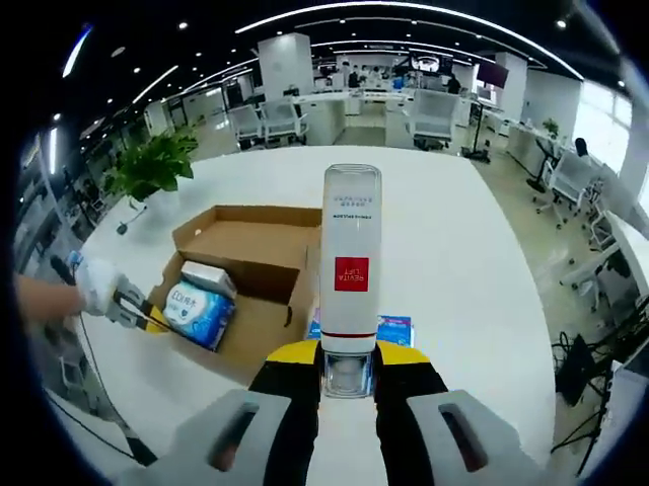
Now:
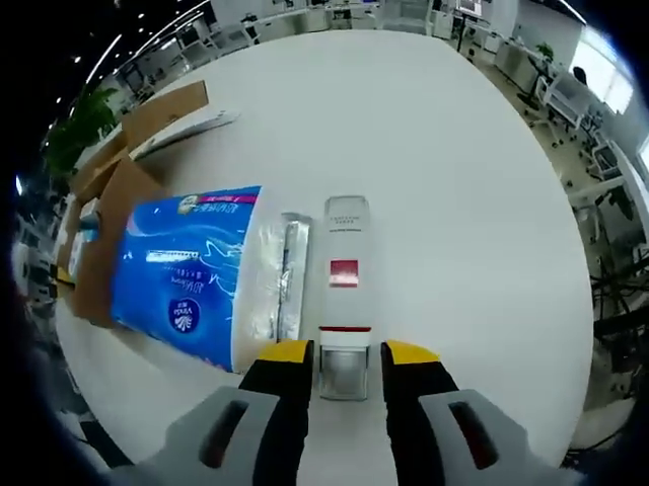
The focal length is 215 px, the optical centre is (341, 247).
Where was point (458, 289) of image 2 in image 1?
[471, 357]
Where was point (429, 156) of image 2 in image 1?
[461, 291]
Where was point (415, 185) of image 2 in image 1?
[453, 309]
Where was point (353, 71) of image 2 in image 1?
[415, 214]
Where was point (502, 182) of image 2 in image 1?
[498, 301]
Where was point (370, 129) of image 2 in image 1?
[431, 273]
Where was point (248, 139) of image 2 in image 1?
hidden
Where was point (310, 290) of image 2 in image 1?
hidden
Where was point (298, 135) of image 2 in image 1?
[392, 272]
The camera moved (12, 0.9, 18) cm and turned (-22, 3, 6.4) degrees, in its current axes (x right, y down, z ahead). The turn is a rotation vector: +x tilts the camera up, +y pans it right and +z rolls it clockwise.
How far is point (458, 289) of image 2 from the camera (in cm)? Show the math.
In image 1: (471, 357)
Lens distortion: too large to triangulate
Depth by eye ≈ 14.1 cm
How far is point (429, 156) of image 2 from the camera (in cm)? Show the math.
In image 1: (461, 291)
Lens distortion: too large to triangulate
Depth by eye ≈ 18.8 cm
